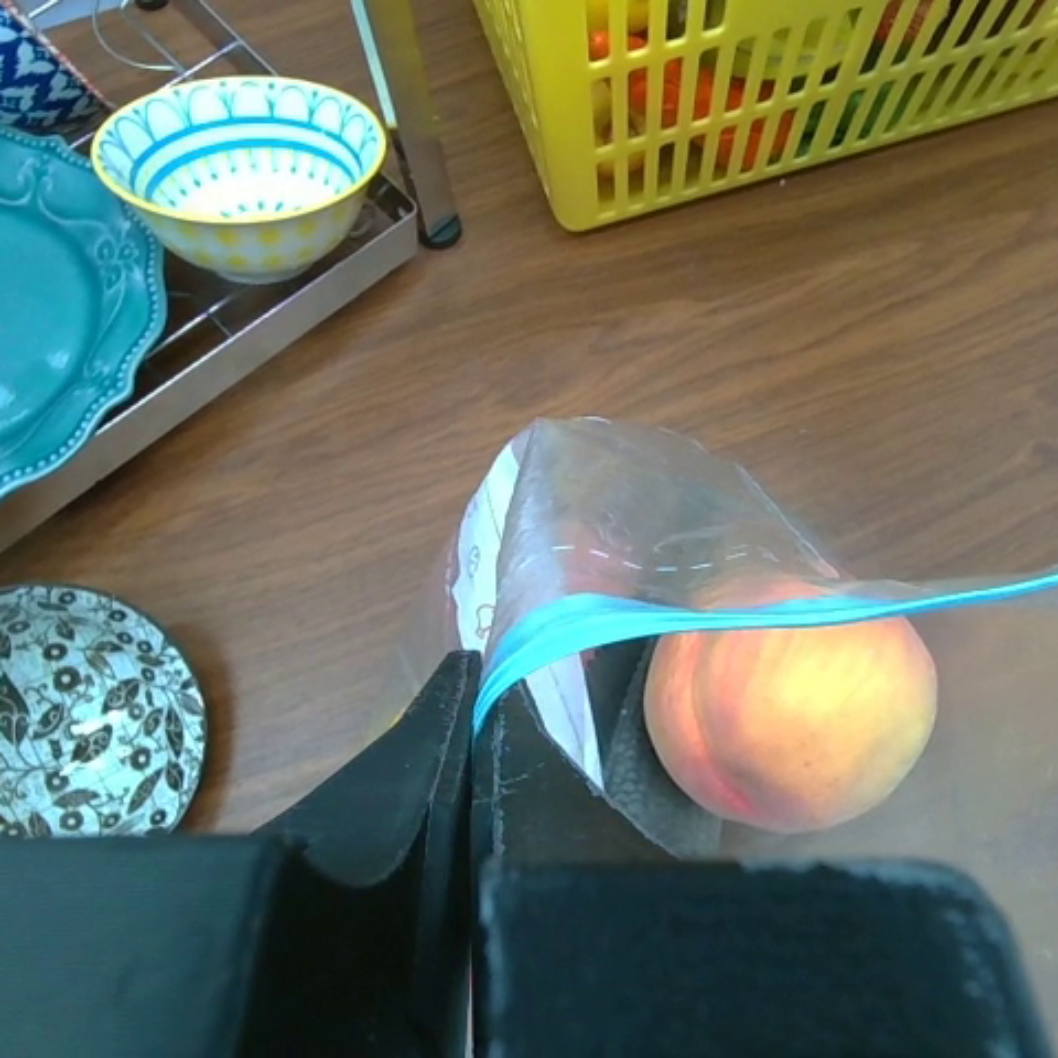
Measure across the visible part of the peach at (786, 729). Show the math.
Real size ≈ 7.6 cm
Edges: (651, 740), (933, 718)
Size in the image = sqrt((933 - 651)^2 + (740 - 718)^2) = 283 px
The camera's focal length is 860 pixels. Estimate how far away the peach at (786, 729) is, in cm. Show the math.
Depth = focal length * real size / size in the image = 860 * 7.6 / 283 = 23.1 cm
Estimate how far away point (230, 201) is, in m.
0.41
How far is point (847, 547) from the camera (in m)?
0.38
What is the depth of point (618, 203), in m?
0.42
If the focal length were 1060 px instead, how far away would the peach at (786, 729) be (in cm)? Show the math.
Depth = focal length * real size / size in the image = 1060 * 7.6 / 283 = 28.5 cm
